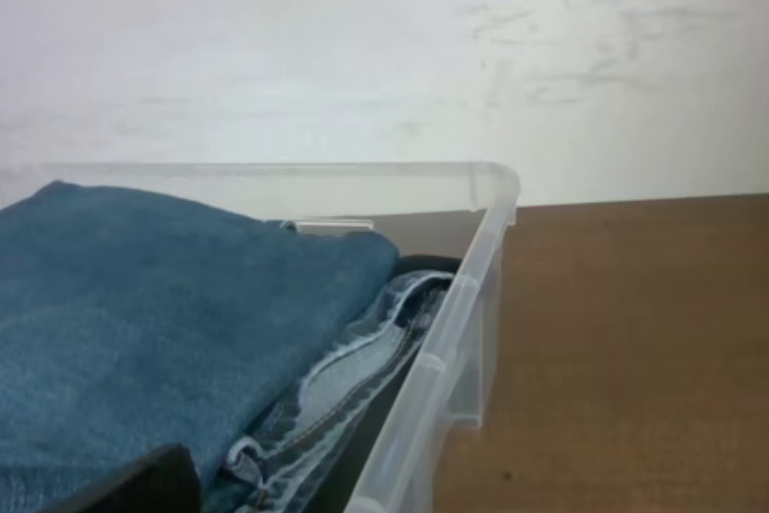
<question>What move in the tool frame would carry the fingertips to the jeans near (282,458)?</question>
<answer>66 mm left / 77 mm down / 84 mm forward.</answer>
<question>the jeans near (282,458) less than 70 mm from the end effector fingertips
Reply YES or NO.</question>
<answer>NO.</answer>
